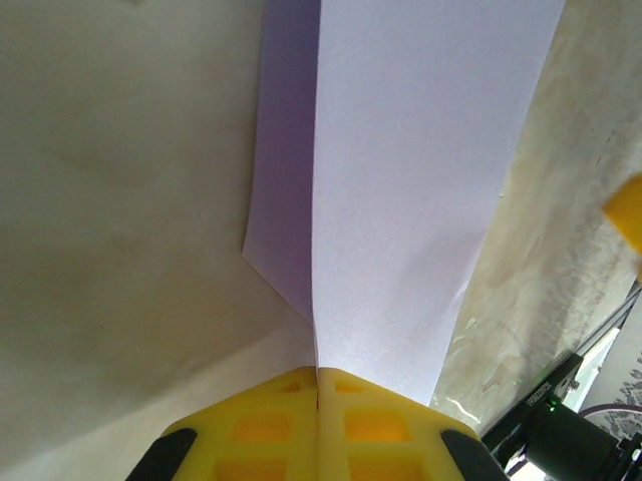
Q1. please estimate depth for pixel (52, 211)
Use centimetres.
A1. 6.3 centimeters

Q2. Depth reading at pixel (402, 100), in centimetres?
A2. 10.2 centimeters

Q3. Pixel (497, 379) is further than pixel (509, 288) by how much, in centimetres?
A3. 5.8 centimeters

